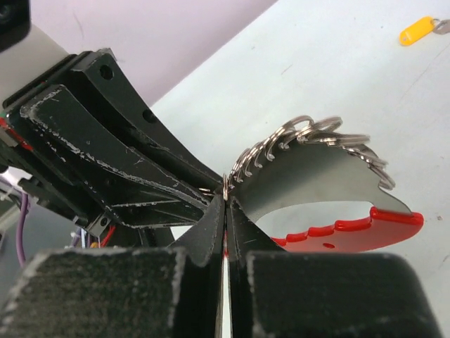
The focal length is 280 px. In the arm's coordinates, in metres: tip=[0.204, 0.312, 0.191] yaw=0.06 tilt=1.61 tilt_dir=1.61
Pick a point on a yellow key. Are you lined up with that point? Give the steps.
Yellow key: at (416, 30)
Spot straight below the gripper: (314, 293)
Error right in the picture: about 0.214 m
Error up in the picture: about 0.304 m
Picture right, in the arm's axes = (cos(yaw), sin(yaw)) = (cos(0.06), sin(0.06)) = (0.998, 0.060)
Picture up, in the arm's axes = (-sin(yaw), cos(yaw)) = (-0.060, 0.998)
Move = error right * picture right + error up * picture up = 0.214 * (0.998, 0.060) + 0.304 * (-0.060, 0.998) = (0.195, 0.316) m
Goal = tip + move = (0.204, 0.312) + (0.195, 0.316) = (0.399, 0.628) m
Distance to move = sqrt(0.195^2 + 0.316^2) = 0.371 m
Lined up (within 0.02 m)? 0.371 >= 0.02, so no
